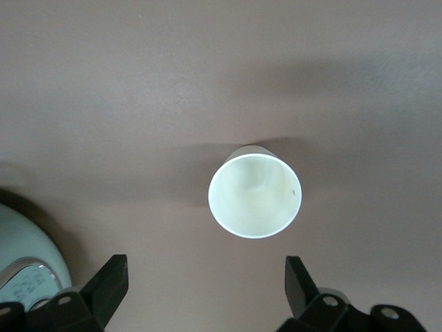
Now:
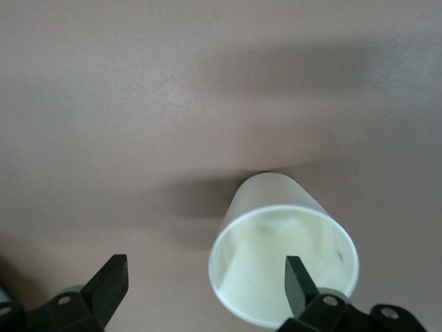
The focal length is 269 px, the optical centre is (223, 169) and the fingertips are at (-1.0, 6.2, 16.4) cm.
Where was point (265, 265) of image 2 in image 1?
[247, 207]
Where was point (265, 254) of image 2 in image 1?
[248, 202]
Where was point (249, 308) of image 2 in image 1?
[236, 229]
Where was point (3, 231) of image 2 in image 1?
[53, 195]
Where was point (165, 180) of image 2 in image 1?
[175, 153]
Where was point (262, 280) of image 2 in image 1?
[244, 216]
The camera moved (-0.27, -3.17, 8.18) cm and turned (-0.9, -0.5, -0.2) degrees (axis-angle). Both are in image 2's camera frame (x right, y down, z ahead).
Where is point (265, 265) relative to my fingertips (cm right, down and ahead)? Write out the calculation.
In image 1: (247, 207)
Lens distortion: small
With the camera's turn undone = (247, 207) rotated by (0.9, 0.5, 0.2) degrees = (249, 203)
Shift in y = 203 - 265 = -62 px
Pixels from centre = 203 - 169 = 34 px
Depth = (focal length × move down - pixels from centre × move ahead) / shift = (269 × (-3.17) - 34 × 8.18) / (-62) = (-852.73 - 278.12) / (-62) = -1130.85 / (-62) = 18.2 cm
Right of the camera = (x - centre x) × depth / focal length = (265 - 223) × 18.2 / 269 = 2.8 cm
Down from the camera = (y - centre y) × depth / focal length = (265 - 169) × 18.2 / 269 = 6.5 cm
From the fingertips = (right, down, depth) - fingertips = (2.8, 6.5, 18.2) - (-1.0, 6.2, 16.4) = (3.8, 0.3, 1.8) cm
Between the fingers? no
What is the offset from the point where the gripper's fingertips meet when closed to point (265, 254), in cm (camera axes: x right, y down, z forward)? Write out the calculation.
In image 1: (248, 202)
Lens distortion: small
With the camera's turn undone = (248, 202) rotated by (0.9, 0.5, 0.2) degrees = (250, 198)
Shift in y = 198 - 254 = -56 px
Pixels from centre = 198 - 169 = 29 px
Depth = (focal length × move down - pixels from centre × move ahead) / shift = (269 × (-3.17) - 29 × 8.18) / (-56) = (-852.73 - 237.22) / (-56) = -1089.95 / (-56) = 19.5 cm
Right of the camera = (x - centre x) × depth / focal length = (265 - 223) × 19.5 / 269 = 3.0 cm
Down from the camera = (y - centre y) × depth / focal length = (254 - 169) × 19.5 / 269 = 6.2 cm
From the fingertips = (right, down, depth) - fingertips = (3.0, 6.2, 19.5) - (-1.0, 6.2, 16.4) = (4.0, 0.0, 3.1) cm
Between the fingers? no
